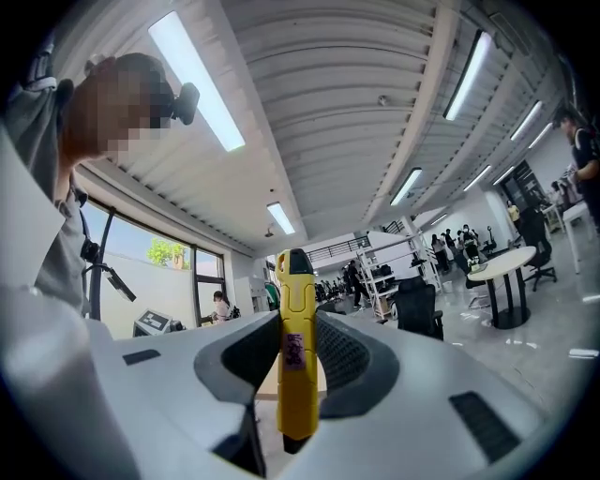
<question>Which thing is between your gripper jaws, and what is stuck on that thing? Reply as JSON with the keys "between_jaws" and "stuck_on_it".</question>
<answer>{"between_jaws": "yellow tool with a dark tip", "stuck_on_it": "small purple label"}</answer>
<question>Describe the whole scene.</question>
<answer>This is a wide fisheye view of a large, bright room with a white ribbed ceiling, long strip lights and big windows on the left. A yellow handheld tool is held between dark gripper pads in the foreground, and a person with a blurred face leans in at the left. Further back there are black office chairs, a round table and several other people.</answer>
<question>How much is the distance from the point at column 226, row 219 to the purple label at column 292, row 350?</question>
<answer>3.05 m</answer>
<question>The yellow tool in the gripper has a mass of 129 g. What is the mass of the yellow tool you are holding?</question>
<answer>129 g</answer>
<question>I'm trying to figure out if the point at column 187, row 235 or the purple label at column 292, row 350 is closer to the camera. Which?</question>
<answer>the purple label at column 292, row 350</answer>
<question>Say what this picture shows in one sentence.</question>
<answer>A gripper holds a yellow tool upright in a bright indoor workspace, with a person close by on the left and others in the background.</answer>
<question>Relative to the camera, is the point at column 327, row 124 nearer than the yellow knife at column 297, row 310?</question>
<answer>no</answer>
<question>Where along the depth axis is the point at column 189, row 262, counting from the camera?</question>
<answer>2.48 m</answer>
